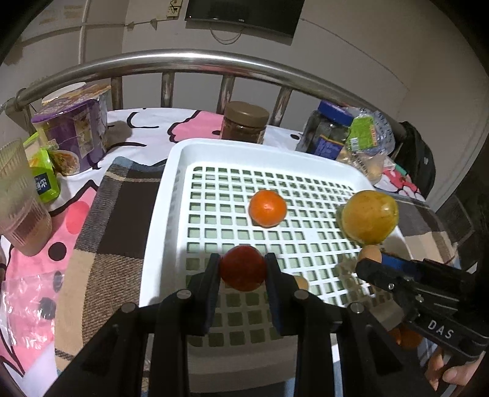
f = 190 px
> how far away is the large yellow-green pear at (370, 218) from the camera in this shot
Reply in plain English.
Roughly 168 millimetres from the viewpoint.
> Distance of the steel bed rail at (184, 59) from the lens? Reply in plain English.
I'd say 296 millimetres.
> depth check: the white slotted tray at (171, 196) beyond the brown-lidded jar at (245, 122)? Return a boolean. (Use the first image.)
False
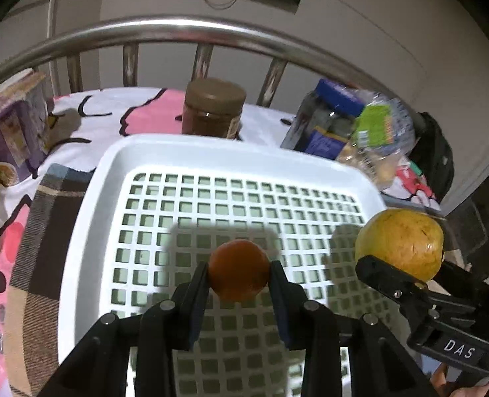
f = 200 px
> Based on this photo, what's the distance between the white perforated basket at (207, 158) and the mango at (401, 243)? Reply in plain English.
Around 179 millimetres, point to point.
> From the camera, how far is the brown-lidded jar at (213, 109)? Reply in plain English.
Approximately 203 millimetres.
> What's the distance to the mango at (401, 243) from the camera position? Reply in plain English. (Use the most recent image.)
Somewhere near 101 millimetres.
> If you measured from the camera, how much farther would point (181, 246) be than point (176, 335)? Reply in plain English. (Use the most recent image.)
Roughly 84 millimetres farther from the camera.
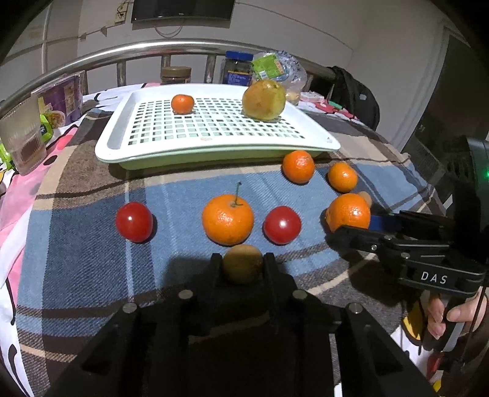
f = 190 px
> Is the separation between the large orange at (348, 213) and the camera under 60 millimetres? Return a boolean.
False
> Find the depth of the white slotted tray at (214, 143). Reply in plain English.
Somewhere near 167 millimetres.
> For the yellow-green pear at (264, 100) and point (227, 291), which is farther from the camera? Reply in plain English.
The yellow-green pear at (264, 100) is further away.
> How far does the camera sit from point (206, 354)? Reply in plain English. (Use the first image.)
It's about 104 millimetres away.
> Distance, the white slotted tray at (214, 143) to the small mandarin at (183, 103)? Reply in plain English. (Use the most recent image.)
It comes to 137 millimetres.
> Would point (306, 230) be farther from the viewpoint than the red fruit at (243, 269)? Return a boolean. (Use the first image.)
True
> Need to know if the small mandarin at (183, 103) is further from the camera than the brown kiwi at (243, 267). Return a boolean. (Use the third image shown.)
True
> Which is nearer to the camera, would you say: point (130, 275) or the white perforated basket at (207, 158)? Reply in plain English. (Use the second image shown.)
Point (130, 275) is in front.
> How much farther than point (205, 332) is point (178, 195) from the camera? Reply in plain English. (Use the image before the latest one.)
About 60 millimetres further away.
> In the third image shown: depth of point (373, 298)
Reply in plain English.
Approximately 131 millimetres.
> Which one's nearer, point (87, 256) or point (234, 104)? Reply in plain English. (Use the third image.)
The closer one is point (87, 256).
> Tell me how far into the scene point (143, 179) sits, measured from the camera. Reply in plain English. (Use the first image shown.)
The depth is 208 millimetres.
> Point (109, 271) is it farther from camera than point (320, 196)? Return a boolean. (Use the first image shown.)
False
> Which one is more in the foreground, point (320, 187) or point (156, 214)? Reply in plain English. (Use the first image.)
The closer one is point (156, 214).
